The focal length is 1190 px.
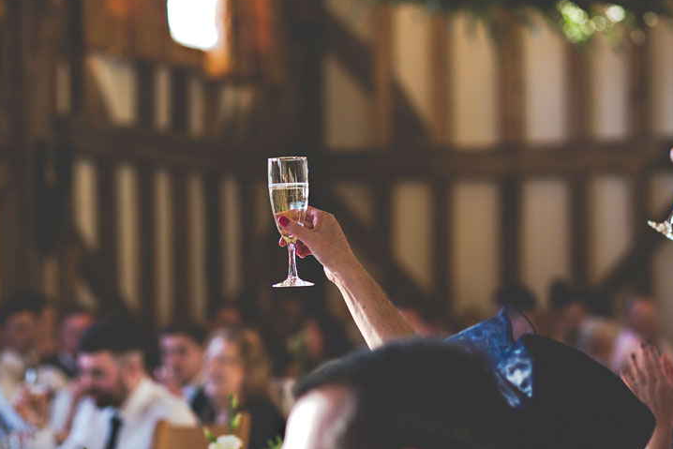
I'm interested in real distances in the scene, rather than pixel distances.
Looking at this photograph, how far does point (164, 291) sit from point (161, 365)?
261cm

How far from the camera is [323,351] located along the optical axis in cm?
843

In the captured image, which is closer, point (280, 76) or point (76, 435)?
point (76, 435)

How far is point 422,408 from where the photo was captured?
51.0 inches

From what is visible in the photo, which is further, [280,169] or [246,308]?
[246,308]

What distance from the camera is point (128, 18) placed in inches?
356

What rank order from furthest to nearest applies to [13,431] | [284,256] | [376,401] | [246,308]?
[284,256] → [246,308] → [13,431] → [376,401]

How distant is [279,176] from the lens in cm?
231

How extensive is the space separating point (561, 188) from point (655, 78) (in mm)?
1333

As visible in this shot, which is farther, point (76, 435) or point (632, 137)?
point (632, 137)

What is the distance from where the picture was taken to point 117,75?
371 inches

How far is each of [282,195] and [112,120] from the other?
728 cm

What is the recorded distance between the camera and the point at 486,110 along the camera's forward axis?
1162cm

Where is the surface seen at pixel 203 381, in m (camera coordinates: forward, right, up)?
(6.59, -0.73, -0.87)

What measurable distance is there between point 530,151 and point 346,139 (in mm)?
1848

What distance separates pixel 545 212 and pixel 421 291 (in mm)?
1416

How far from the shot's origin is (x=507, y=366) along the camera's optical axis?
1.74 metres

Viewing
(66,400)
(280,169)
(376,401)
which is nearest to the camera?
(376,401)

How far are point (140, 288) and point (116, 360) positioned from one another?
4734 mm

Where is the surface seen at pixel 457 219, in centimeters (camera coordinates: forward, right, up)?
(1157, 118, 5)

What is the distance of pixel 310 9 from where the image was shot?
1166cm

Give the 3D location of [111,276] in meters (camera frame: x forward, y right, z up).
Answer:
(9.16, -1.73, -0.40)

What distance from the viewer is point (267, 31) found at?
10.7 m
